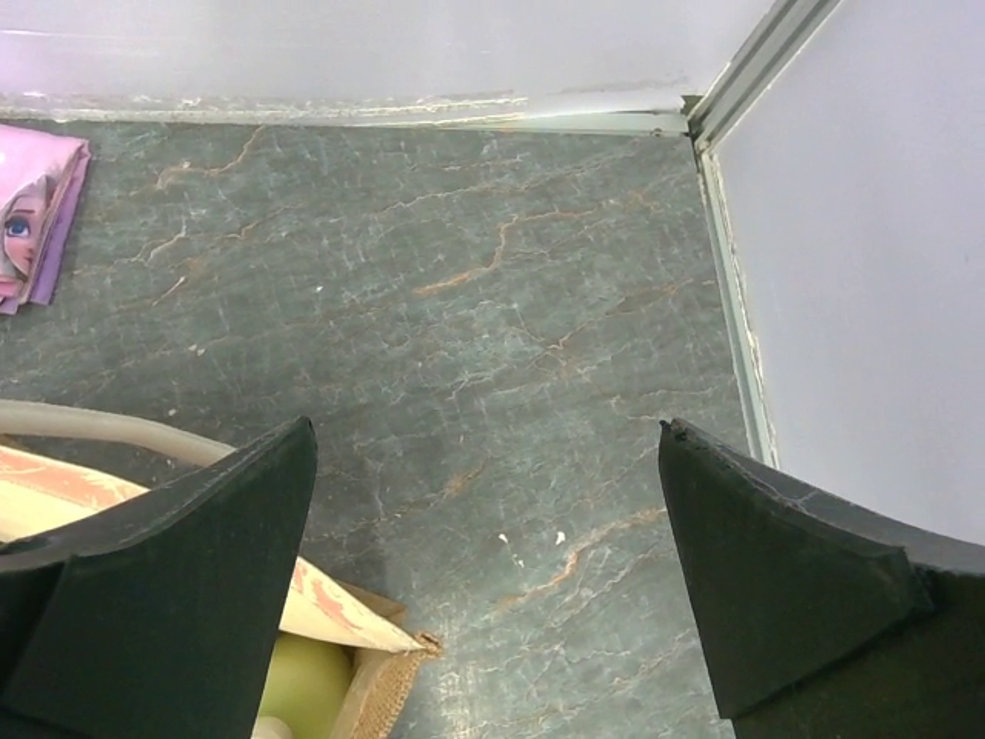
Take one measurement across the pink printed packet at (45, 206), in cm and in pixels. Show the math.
Physical size ≈ 13.8 cm
Endpoints: (45, 133), (45, 304)
Size in pixels = 304 - 133 = 171 px
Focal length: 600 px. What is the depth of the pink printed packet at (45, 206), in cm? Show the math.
Distance = focal length × physical size / size in pixels = 600 × 13.8 / 171 = 48.4 cm
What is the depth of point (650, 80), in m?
0.59
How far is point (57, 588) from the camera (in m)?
0.06
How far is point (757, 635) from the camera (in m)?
0.10
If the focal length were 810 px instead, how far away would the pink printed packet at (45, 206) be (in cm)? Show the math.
Distance = focal length × physical size / size in pixels = 810 × 13.8 / 171 = 65.4 cm
